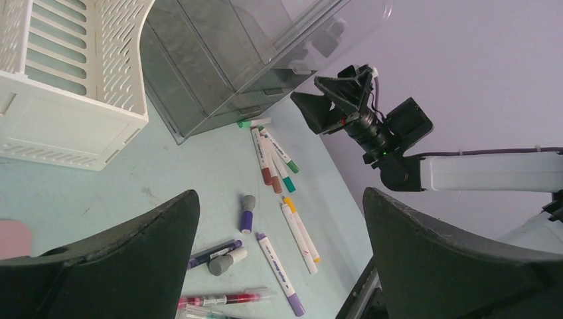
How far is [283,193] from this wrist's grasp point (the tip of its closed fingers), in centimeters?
37.7

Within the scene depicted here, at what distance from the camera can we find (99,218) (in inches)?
9.94

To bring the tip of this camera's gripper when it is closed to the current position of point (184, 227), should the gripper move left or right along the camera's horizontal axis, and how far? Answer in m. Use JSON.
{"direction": "left", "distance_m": 0.042}

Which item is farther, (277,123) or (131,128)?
(277,123)

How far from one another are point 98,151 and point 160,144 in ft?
0.341

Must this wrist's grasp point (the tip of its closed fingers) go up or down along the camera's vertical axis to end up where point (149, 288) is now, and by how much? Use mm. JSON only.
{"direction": "down", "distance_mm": 25}

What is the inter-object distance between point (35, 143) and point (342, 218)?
23.26 inches

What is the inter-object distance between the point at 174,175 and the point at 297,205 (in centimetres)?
26.0

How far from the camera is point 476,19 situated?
0.683 metres

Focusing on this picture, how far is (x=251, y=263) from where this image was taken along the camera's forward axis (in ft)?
1.216

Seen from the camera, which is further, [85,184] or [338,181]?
[338,181]

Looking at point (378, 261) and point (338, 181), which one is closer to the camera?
point (378, 261)

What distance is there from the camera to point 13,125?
197mm

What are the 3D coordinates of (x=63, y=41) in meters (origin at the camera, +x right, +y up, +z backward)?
(-0.241, 0.131, -0.310)

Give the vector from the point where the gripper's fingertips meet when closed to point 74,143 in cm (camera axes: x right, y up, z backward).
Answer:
(-16.9, 3.1, -8.2)

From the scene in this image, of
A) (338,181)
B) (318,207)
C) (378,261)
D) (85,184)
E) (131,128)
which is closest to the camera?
(378,261)

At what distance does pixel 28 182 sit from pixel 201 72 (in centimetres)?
19.7

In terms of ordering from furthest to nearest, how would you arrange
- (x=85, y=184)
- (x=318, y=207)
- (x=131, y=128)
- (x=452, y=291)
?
(x=318, y=207) > (x=85, y=184) > (x=131, y=128) > (x=452, y=291)

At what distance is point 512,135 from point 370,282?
47.8 cm

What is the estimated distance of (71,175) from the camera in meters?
0.252

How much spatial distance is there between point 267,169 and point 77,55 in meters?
0.306

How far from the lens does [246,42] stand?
30.9 centimetres

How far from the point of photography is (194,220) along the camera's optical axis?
0.140 metres

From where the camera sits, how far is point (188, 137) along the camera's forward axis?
1.260 ft

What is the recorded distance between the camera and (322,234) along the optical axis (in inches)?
22.00

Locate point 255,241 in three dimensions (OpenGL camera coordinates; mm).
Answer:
(-39, -113, -398)

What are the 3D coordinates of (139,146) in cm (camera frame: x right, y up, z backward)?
(-16.4, 1.6, -32.5)
